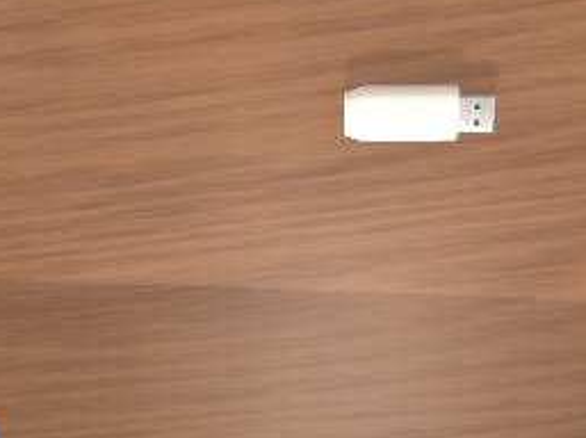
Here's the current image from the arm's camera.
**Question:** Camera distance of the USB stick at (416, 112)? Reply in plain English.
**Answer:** Its depth is about 0.289 m.

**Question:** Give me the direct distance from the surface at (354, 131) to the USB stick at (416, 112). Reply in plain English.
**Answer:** Around 0.021 m, point to point.

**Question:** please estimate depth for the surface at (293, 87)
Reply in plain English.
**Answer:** 0.299 m from the camera.

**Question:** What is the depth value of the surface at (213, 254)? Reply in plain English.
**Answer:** 0.323 m.

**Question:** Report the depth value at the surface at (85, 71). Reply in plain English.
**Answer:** 0.300 m.

